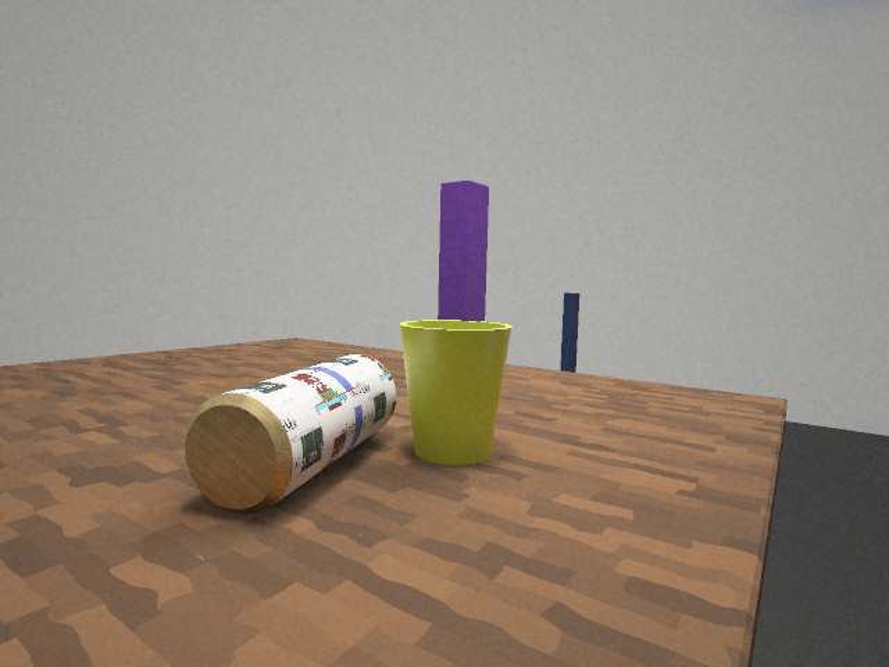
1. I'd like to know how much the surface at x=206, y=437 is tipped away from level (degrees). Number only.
90
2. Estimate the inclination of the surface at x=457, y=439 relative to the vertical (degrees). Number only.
7
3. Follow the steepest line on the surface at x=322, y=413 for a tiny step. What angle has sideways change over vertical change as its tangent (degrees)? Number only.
27
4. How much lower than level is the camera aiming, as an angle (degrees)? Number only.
6
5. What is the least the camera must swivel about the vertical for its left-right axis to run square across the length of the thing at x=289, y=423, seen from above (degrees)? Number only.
15
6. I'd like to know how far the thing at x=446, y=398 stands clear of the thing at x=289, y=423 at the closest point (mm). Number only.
15
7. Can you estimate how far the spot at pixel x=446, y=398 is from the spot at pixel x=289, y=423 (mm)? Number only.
91
